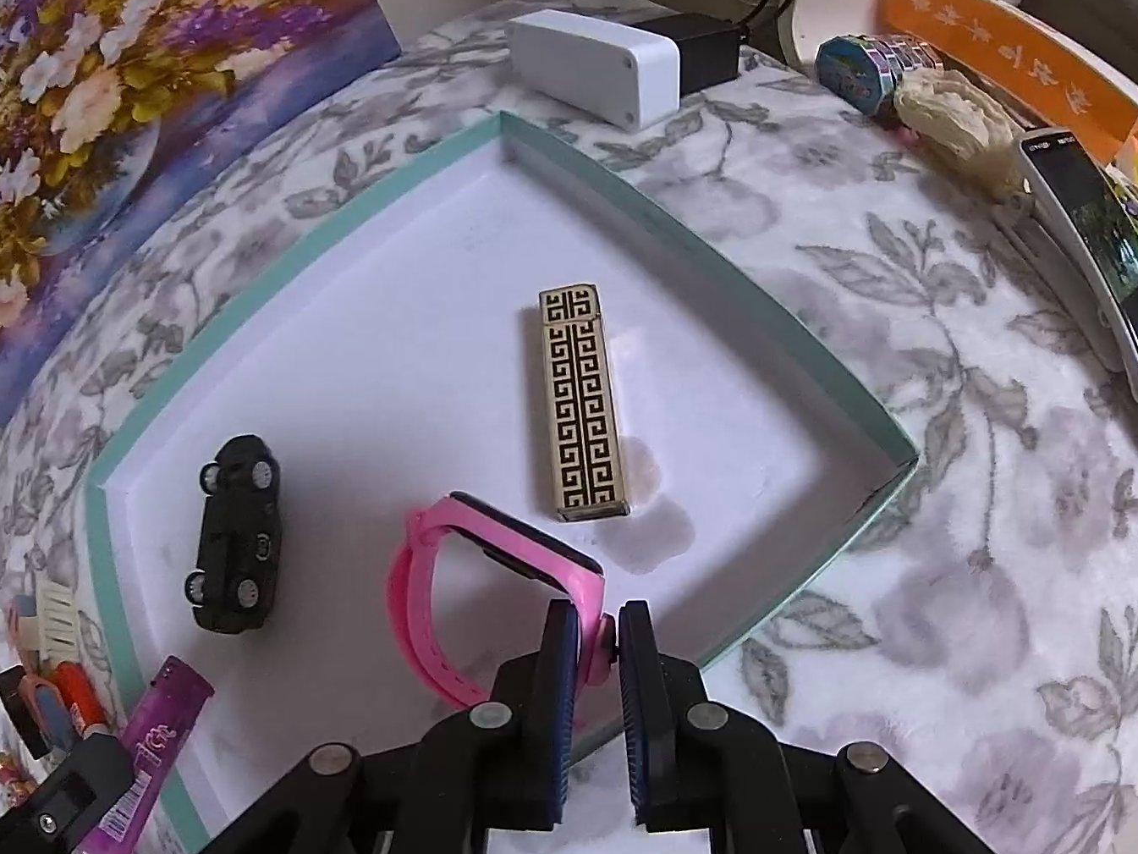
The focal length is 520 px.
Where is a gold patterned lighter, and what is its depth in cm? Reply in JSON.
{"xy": [582, 403], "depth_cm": 15.9}
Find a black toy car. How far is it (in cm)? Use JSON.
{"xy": [237, 534], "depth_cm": 15.3}
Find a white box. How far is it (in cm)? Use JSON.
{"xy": [595, 68], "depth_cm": 20.0}
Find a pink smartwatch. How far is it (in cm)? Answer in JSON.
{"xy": [489, 585], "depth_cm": 16.2}
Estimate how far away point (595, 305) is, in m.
0.168
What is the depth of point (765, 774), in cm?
6.4
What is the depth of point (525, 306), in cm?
19.3
